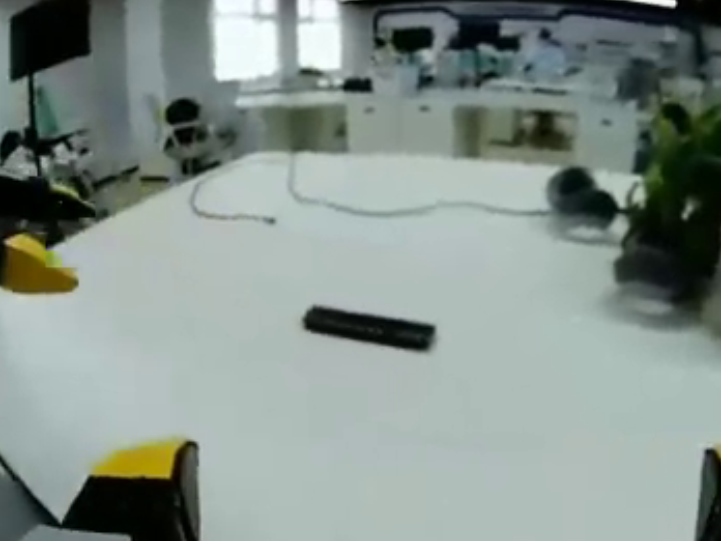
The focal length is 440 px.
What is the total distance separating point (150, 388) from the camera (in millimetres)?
412

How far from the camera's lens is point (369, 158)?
1230mm

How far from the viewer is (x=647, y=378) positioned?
350 mm

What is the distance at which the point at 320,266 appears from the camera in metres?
0.636

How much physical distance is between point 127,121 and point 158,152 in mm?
729

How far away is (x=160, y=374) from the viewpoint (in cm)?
43.3

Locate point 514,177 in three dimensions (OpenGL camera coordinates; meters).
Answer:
(0.368, 0.224, -0.990)

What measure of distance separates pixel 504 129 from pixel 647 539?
4.532m

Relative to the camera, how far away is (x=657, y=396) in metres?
0.326

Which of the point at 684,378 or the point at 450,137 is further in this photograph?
the point at 450,137

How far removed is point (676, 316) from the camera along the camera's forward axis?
427 mm

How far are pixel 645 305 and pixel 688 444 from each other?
0.231 metres

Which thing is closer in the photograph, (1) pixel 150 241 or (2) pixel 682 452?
(2) pixel 682 452

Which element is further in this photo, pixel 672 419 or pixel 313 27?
pixel 313 27

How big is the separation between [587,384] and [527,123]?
463.9 cm

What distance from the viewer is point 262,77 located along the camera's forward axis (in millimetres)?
4844

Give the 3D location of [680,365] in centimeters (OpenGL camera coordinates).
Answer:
(32.0, -10.6, -35.4)

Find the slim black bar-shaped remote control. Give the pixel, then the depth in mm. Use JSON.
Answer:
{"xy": [369, 326], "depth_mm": 472}
